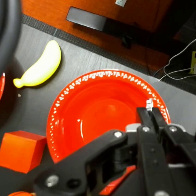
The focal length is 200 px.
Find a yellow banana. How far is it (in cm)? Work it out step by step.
Position in the image: (44, 66)
Endpoints: (24, 86), (60, 47)
Size in pixels = √((60 - 24)² + (86 - 47)²) = 53 px
Physical size ≈ 8.5 cm
Distance from the camera = focal length × physical size / size in pixels = 200 × 8.5 / 53 = 32.1 cm
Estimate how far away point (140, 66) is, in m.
1.125
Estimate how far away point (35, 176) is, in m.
0.332
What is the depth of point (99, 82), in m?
0.298
